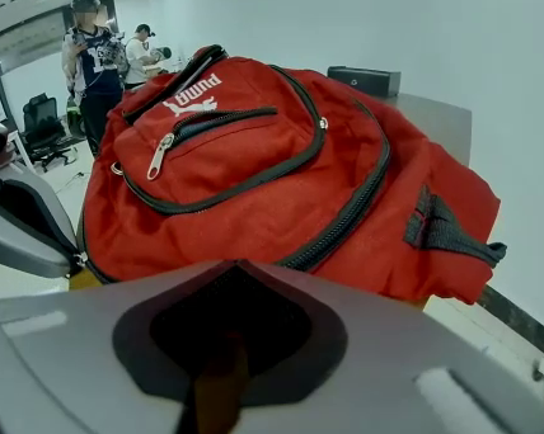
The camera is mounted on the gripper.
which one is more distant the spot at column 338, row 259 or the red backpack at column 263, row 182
The red backpack at column 263, row 182.
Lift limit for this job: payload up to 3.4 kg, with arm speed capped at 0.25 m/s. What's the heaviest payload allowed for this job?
The payload limit is 3.4 kg.
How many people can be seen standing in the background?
Two people are standing in the background.
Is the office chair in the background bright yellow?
No, it's black.
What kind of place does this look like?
An indoor room with white walls
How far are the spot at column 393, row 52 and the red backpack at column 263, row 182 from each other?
32.7 inches.
